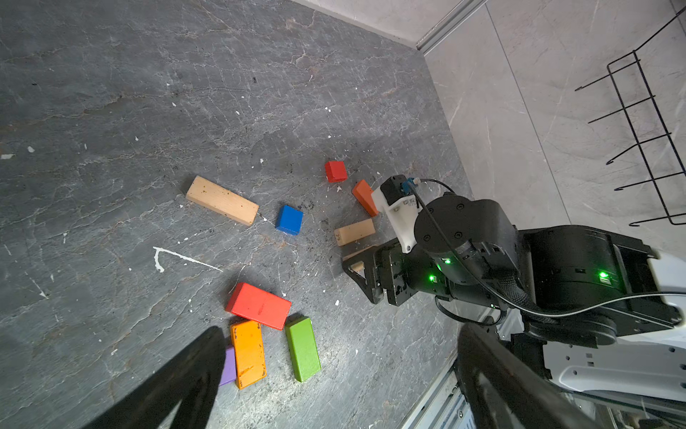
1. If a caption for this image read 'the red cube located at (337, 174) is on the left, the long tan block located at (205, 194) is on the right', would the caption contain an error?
yes
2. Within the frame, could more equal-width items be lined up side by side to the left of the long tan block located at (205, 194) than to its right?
no
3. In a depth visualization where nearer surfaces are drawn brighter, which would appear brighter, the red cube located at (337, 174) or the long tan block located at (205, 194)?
the long tan block
